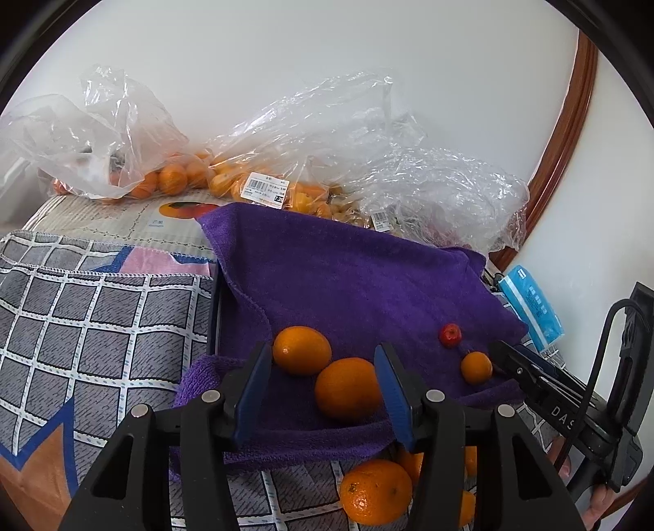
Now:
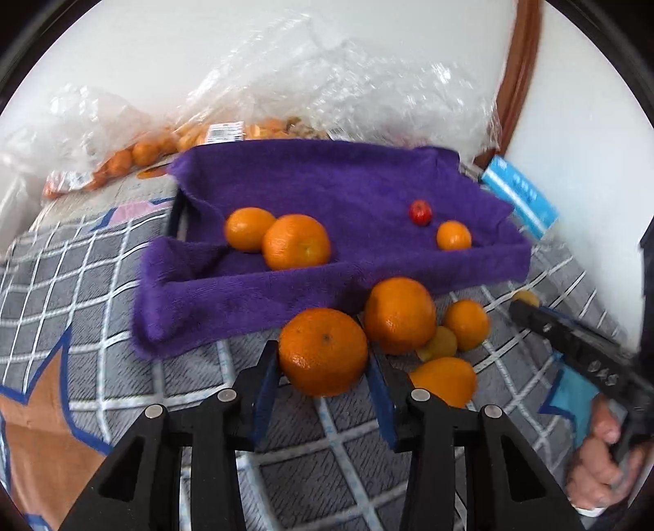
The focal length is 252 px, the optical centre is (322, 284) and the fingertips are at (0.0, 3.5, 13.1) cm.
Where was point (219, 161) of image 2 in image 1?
[260, 230]
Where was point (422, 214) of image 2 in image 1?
[453, 338]
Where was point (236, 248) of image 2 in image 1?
[282, 369]
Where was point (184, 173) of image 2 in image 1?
[223, 244]
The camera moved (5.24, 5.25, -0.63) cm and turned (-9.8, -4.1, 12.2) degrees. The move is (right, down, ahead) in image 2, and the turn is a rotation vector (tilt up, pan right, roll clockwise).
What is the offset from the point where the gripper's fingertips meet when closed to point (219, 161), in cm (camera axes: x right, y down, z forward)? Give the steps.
In image 1: (260, 230)
Lens distortion: too large to triangulate
Estimated depth ≈ 22.5 cm
Right of the camera ≈ -10.8 cm
Down from the camera ≈ -12.9 cm
Offset = (right, down, depth) - fingertips = (-10.8, -12.9, 22.5) - (0.0, 3.5, 13.1) = (-10.8, -16.4, 9.4) cm
Is that point where the fingertips would close? no
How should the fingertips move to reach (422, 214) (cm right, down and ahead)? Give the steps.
In image 1: (453, 338)
Lens distortion: too large to triangulate
Estimated depth ≈ 21.7 cm
Right of the camera ≈ 9.4 cm
Down from the camera ≈ -6.6 cm
Offset = (right, down, depth) - fingertips = (9.4, -6.6, 21.7) - (0.0, 3.5, 13.1) = (9.4, -10.1, 8.6) cm
Is that point where the fingertips would close? no
